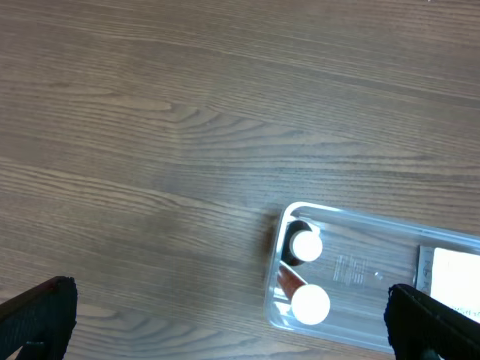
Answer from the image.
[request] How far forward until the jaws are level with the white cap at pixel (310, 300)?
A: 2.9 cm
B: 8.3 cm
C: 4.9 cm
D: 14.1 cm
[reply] D
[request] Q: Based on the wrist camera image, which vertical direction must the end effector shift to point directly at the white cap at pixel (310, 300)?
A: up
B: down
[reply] B
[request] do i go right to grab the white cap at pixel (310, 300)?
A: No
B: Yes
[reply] B
